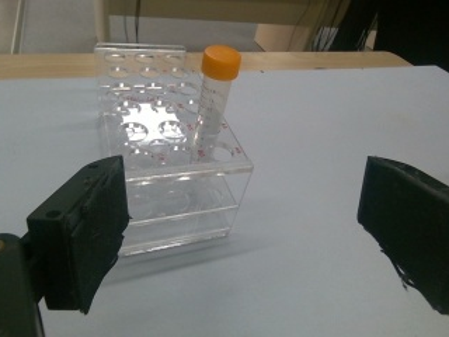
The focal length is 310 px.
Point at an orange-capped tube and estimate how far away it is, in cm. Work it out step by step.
Pixel: (220, 61)
Endpoints: (204, 161), (224, 44)
Size in the image = √((224 − 204)² + (161 − 44)²) = 119 px
Real size ≈ 6.6 cm
Depth = focal length × real size ÷ size in the image = 310 × 6.6 ÷ 119 = 17.2 cm
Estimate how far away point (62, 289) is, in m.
0.067
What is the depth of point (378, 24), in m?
1.385
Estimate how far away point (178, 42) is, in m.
2.047
